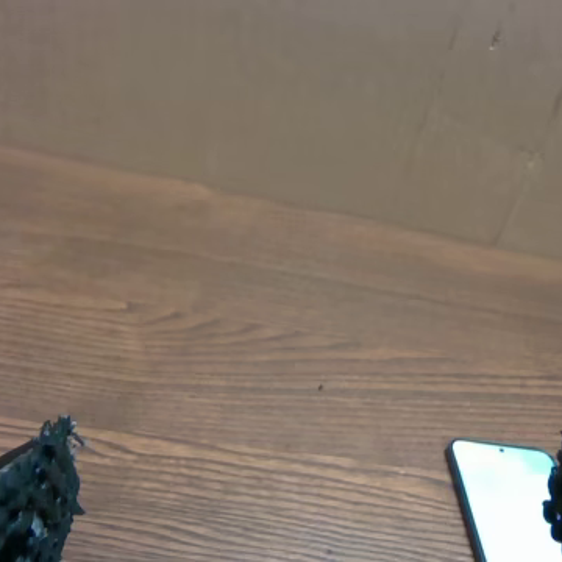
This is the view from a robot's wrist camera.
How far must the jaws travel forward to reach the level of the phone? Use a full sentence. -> The phone lies ahead of the gripper tips, along the gripper axis, by 16.6 centimeters.
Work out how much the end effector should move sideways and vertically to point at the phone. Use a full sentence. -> Lining up the fingers on the phone means moving them 11.5 centimeters right and 17.7 centimeters down.
